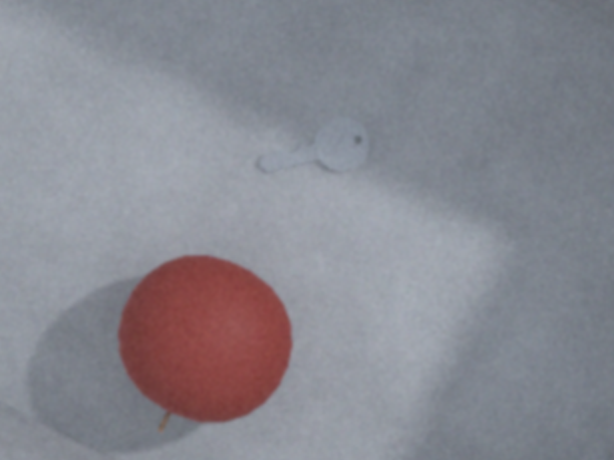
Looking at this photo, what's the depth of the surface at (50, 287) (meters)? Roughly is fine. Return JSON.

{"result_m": 0.53}

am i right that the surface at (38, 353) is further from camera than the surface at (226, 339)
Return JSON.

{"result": true}

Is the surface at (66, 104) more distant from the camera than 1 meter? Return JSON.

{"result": false}

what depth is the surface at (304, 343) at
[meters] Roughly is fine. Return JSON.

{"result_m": 0.54}

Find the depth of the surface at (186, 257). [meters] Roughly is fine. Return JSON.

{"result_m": 0.49}

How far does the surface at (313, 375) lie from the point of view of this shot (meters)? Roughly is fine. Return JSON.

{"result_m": 0.54}

